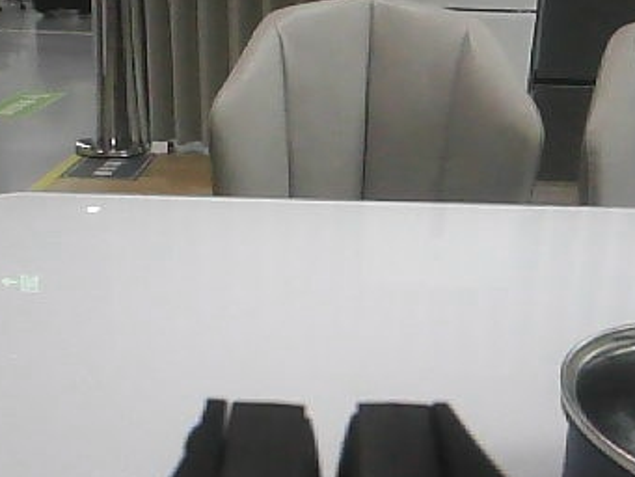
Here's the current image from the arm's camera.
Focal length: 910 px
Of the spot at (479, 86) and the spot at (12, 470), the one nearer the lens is the spot at (12, 470).
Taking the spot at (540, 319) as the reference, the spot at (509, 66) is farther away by 68 centimeters.
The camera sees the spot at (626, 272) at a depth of 75 centimeters.
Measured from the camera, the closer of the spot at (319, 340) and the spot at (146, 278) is the spot at (319, 340).
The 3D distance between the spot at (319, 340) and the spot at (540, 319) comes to 17 centimeters.
